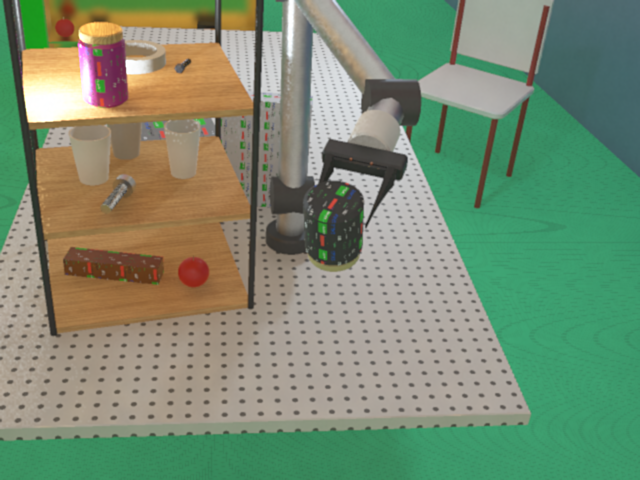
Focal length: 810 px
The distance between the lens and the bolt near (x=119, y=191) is 1.4m.
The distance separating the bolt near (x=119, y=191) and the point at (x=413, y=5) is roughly 5.1m.
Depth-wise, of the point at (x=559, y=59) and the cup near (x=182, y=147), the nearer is the cup near (x=182, y=147).
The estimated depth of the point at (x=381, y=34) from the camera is 5.5m.
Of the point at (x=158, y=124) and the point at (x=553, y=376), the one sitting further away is the point at (x=553, y=376).
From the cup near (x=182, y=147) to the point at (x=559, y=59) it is 3.6m.
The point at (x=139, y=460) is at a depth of 2.3m.
